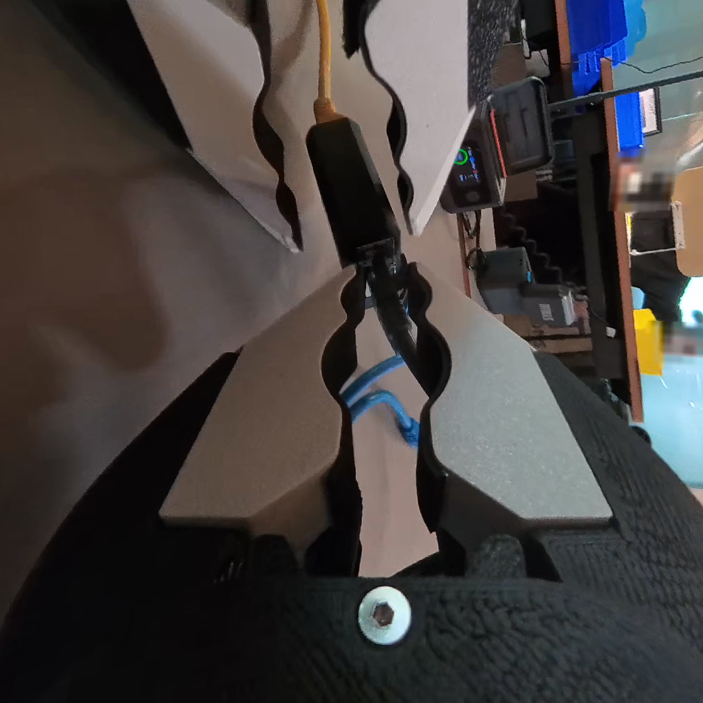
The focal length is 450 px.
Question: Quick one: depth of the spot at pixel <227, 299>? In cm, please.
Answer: It's roughly 15.5 centimetres from the lens.

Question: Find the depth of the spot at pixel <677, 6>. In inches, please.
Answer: Roughly 106.7 inches from the viewpoint.

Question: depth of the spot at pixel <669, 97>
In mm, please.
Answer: Roughly 2876 millimetres.

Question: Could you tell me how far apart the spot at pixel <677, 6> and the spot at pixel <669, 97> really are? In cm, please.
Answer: Around 60.5 centimetres, point to point.

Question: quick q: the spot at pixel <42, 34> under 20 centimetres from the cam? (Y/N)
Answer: Y

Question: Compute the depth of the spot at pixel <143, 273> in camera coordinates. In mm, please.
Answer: 128 millimetres.

